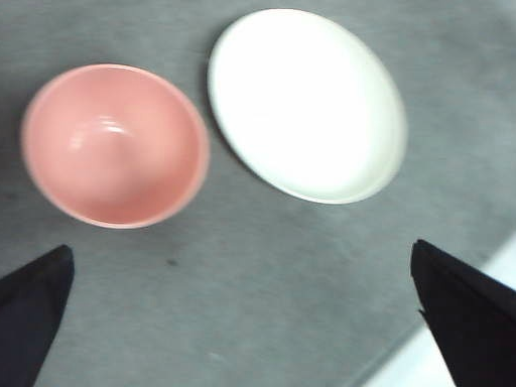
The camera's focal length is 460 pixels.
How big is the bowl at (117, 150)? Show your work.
True size: about 12.9 cm
Edge pixels: (22, 127), (206, 164)
Apparent size = sqrt((206 - 22)^2 + (164 - 127)^2) = 188 px
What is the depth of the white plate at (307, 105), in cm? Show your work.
True size: about 20.9 cm
Edge pixels: (228, 27), (385, 184)
Apparent size = sqrt((385 - 228)^2 + (184 - 27)^2) = 222 px
Distance from the camera = focal length * true size / apparent size = 460 * 20.9 / 222 = 43.3 cm
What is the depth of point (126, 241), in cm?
34.8
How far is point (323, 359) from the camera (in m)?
0.37
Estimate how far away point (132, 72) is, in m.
0.35
